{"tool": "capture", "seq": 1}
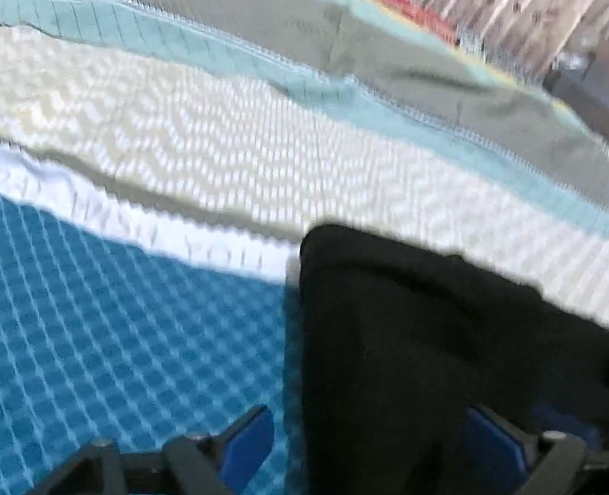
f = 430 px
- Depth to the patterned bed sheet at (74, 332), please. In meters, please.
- 0.196 metres.
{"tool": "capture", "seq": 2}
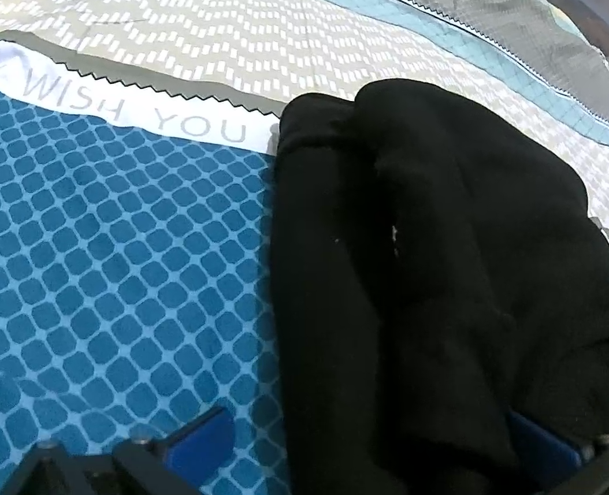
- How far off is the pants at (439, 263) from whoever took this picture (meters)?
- 0.142 metres.
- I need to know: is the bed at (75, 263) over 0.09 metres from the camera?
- Yes.
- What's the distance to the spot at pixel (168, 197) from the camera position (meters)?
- 0.193 metres.
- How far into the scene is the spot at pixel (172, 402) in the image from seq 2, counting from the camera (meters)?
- 0.138 metres.
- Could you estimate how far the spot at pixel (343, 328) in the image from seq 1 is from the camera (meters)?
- 0.207 metres.
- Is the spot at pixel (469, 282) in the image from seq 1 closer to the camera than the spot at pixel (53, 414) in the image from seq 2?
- No.
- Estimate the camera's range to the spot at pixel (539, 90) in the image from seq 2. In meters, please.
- 0.615 metres.
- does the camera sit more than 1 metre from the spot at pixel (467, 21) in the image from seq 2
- No.
